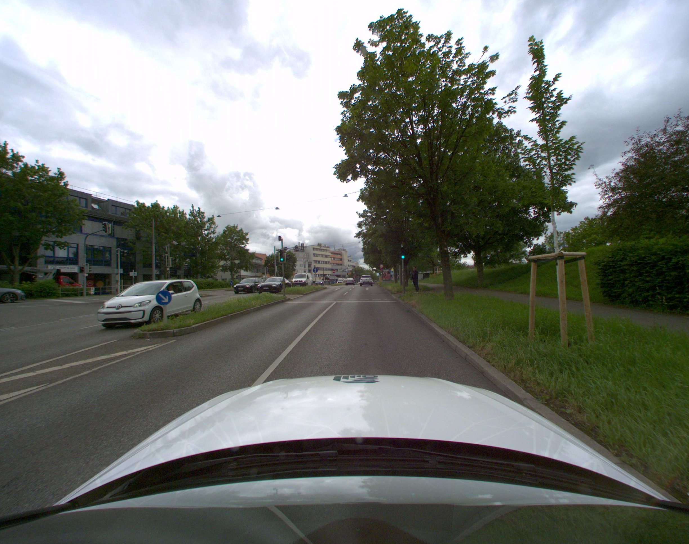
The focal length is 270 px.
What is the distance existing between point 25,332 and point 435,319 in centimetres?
1292

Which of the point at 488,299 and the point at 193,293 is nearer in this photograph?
the point at 488,299

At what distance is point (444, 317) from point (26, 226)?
38713 millimetres

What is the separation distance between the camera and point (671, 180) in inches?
281

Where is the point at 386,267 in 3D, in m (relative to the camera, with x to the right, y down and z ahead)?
(7.64, -0.75, 49.07)

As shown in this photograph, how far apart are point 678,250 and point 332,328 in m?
9.35

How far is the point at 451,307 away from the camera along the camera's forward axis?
841cm

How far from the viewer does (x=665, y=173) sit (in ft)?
24.1

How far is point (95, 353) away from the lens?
569cm

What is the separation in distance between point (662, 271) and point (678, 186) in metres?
2.32

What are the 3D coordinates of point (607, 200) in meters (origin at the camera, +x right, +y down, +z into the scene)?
(9.96, -2.69, 10.06)

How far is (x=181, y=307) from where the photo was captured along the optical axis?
10423mm

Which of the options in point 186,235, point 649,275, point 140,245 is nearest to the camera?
point 649,275

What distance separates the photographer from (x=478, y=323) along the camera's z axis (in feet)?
19.0

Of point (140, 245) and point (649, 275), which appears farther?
point (140, 245)

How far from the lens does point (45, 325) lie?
1051cm

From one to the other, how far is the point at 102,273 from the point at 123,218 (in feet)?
29.3

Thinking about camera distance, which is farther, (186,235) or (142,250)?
(186,235)

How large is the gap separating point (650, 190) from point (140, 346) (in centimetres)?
1390

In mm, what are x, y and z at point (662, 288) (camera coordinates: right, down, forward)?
(8694, 458, 7221)

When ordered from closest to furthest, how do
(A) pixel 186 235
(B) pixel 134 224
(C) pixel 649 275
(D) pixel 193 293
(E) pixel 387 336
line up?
(E) pixel 387 336 → (C) pixel 649 275 → (D) pixel 193 293 → (B) pixel 134 224 → (A) pixel 186 235

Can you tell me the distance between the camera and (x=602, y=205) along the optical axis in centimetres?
984

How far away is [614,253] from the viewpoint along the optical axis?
343 inches
